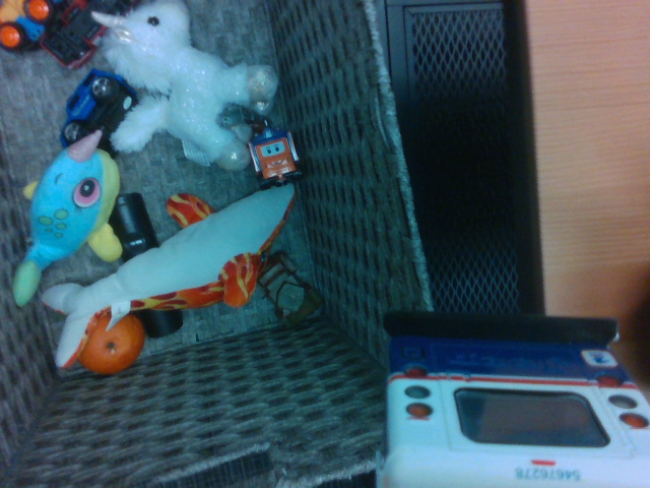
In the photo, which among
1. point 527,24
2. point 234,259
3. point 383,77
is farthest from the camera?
point 234,259

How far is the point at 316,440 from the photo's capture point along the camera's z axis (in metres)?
0.470

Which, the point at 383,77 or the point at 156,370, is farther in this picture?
the point at 156,370

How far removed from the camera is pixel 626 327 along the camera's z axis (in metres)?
0.373

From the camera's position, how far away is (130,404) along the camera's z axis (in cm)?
59.8

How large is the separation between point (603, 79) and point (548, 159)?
0.054m

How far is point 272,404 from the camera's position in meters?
0.543

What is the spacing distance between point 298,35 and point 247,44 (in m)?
0.124

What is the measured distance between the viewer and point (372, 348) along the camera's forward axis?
23.39 inches

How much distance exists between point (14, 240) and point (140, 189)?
141 mm

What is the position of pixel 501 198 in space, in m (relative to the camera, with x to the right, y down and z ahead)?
(0.199, -0.045, 0.705)

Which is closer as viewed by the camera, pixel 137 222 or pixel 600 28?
pixel 600 28

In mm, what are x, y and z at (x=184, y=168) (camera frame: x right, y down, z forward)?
(-165, -82, 719)

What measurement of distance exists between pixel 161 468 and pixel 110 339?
22.7cm

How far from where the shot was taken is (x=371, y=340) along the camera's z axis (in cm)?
59.2

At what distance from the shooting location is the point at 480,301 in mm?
715

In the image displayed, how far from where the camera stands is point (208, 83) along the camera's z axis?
0.665 metres

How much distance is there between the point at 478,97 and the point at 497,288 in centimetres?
21.8

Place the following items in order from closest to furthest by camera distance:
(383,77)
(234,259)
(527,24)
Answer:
(527,24) → (383,77) → (234,259)

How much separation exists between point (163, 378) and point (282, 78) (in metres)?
0.356

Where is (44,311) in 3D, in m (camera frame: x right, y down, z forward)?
(-0.314, 0.082, 0.692)

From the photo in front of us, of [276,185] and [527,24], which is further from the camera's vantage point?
[276,185]

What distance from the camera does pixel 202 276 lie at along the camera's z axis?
658 mm
